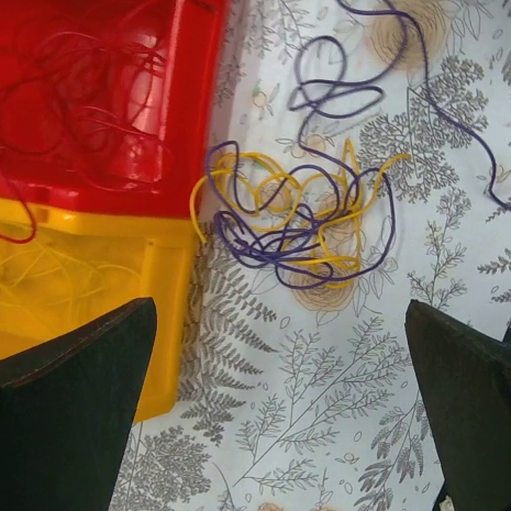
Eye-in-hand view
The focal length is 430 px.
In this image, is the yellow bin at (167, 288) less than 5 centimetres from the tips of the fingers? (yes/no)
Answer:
no
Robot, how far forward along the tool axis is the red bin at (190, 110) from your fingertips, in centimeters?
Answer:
approximately 11.5 centimetres
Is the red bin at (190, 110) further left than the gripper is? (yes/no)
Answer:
yes
